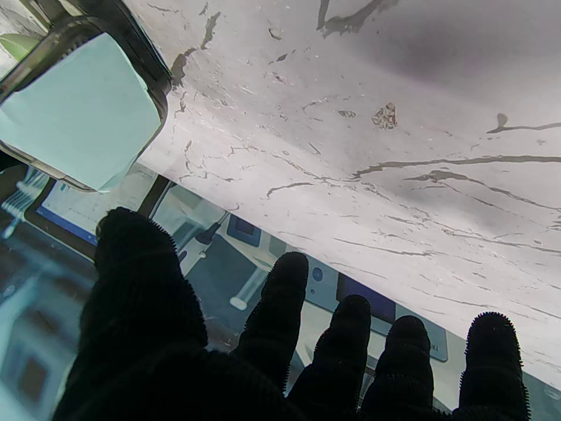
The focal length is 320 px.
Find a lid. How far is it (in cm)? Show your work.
Position in the image: (76, 106)
Endpoints: (28, 165), (130, 59)
Apparent size = √((130 − 28)² + (165 − 59)²) = 147 px
Actual size ≈ 6.5 cm
Depth = focal length × actual size / apparent size = 320 × 6.5 / 147 = 14.1 cm
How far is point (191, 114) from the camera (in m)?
0.230
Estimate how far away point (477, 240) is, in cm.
16.8
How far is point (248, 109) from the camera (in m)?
0.175
